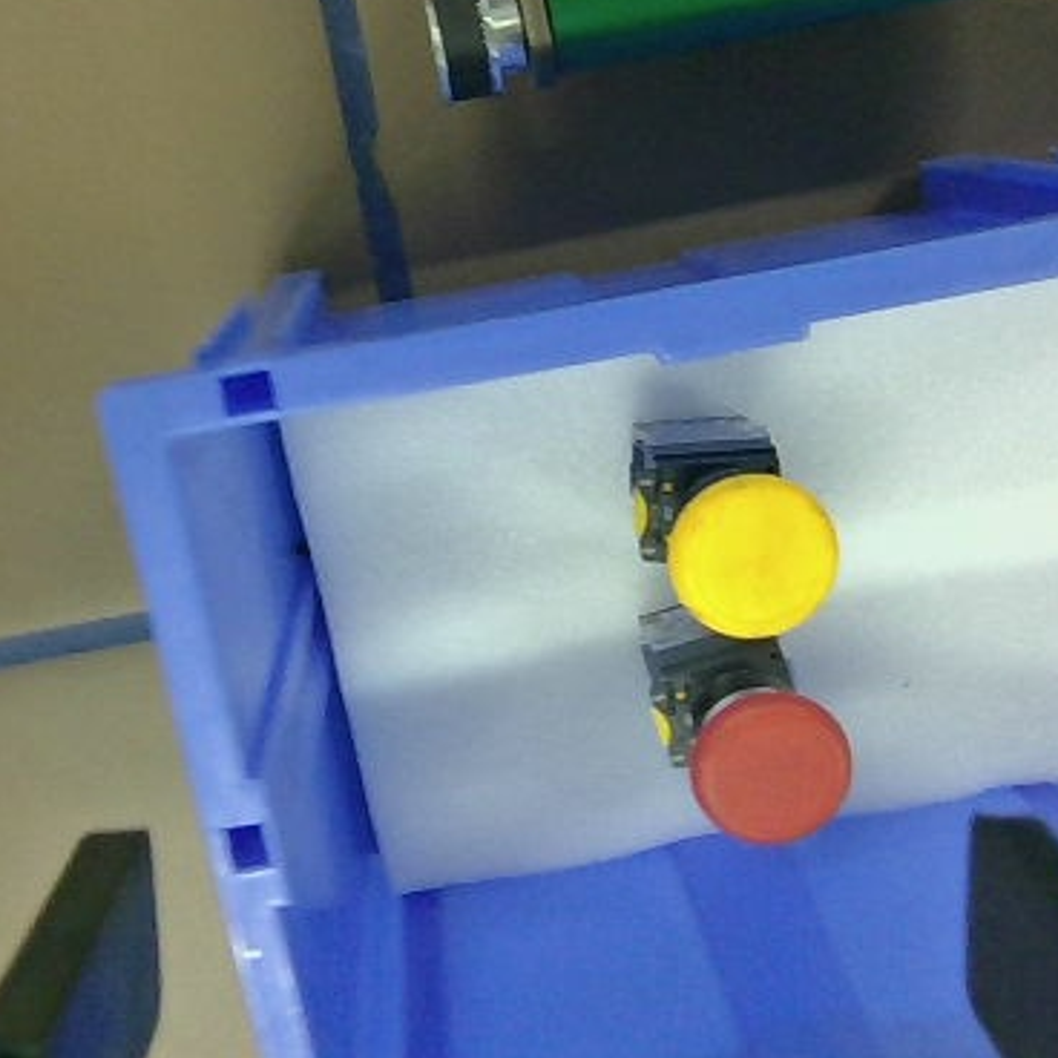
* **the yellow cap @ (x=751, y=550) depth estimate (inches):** 12
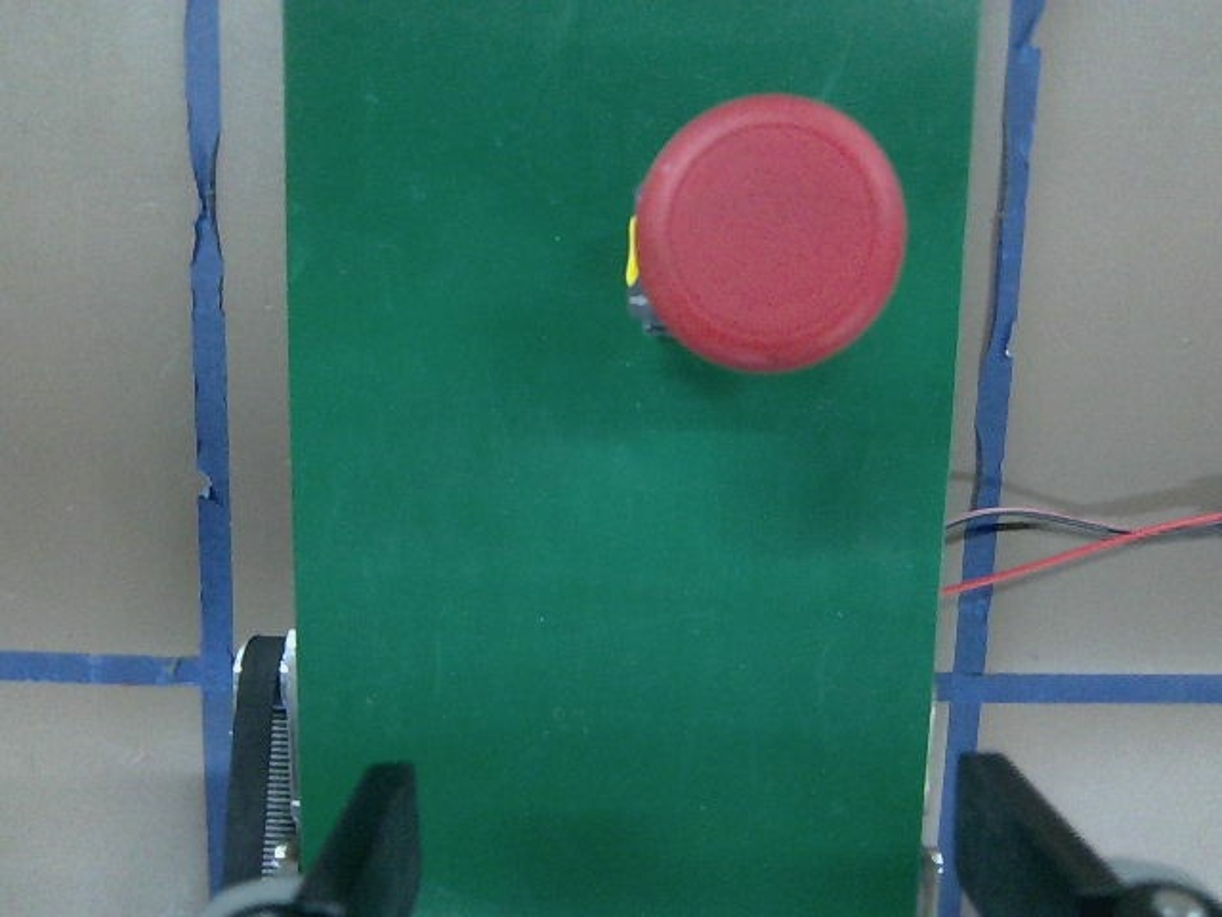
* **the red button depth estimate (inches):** 6
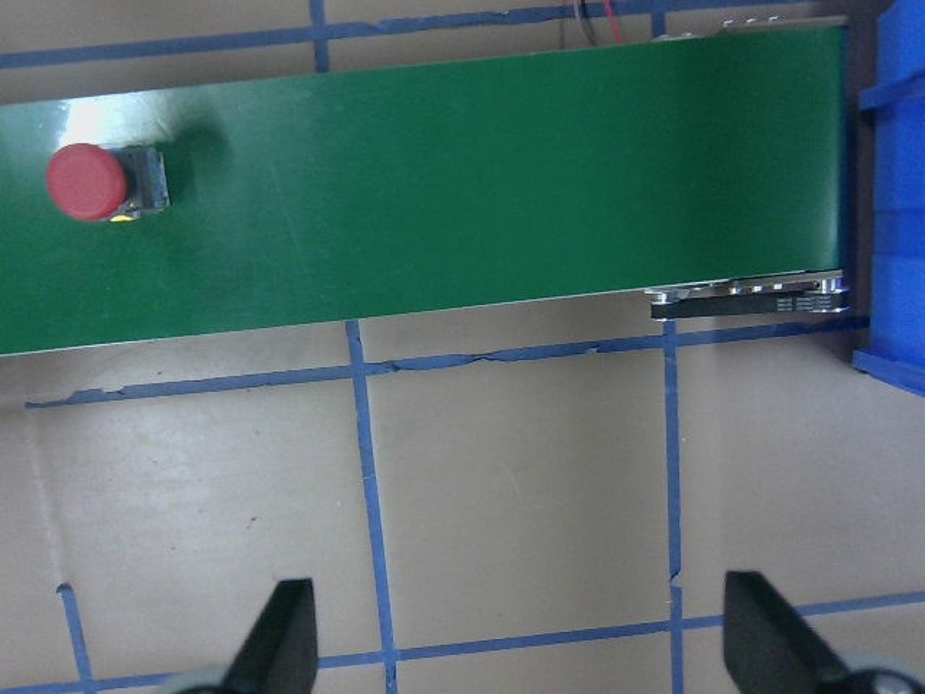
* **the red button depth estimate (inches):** 14
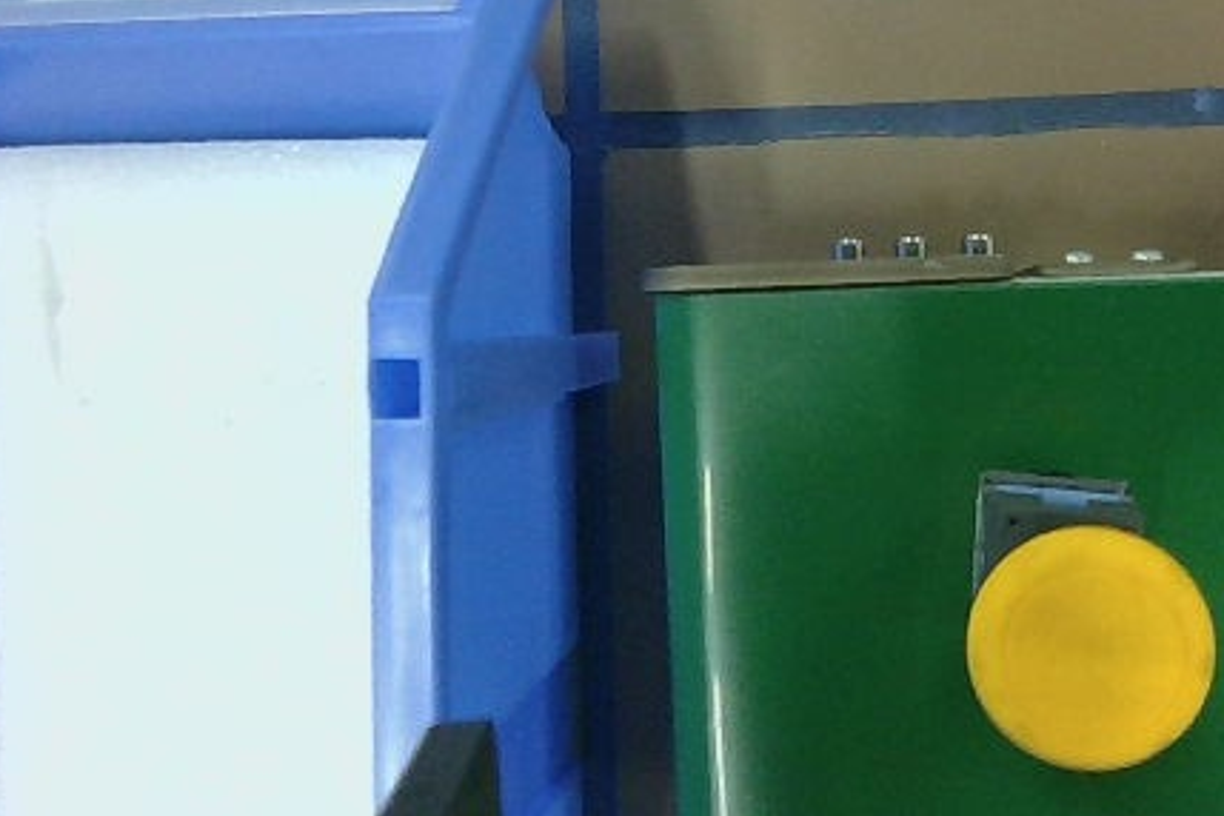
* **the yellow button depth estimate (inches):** 10
